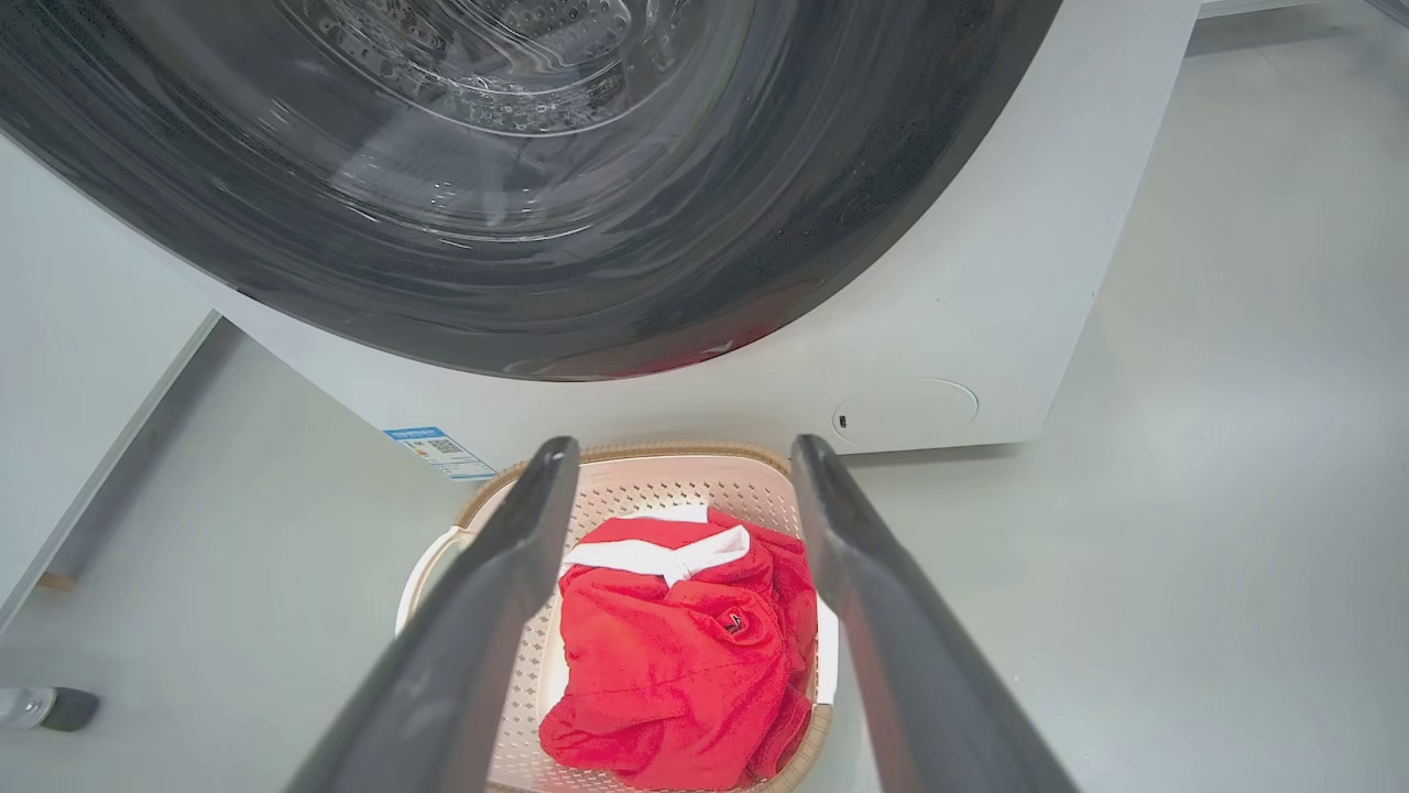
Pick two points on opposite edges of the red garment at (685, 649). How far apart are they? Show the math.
Real span ≈ 17.4 cm
Endpoints: (562, 632), (807, 667)
Span in the image = √((807 - 562)² + (667 - 632)²) = 247 px
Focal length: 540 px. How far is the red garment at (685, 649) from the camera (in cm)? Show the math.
Depth = focal length × real span / span in the image = 540 × 17.4 / 247 = 38.0 cm
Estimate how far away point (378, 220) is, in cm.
33.2
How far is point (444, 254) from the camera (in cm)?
34.0
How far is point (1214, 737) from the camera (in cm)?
33.1
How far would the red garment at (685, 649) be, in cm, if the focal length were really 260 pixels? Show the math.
Depth = focal length × real span / span in the image = 260 × 17.4 / 247 = 18.3 cm
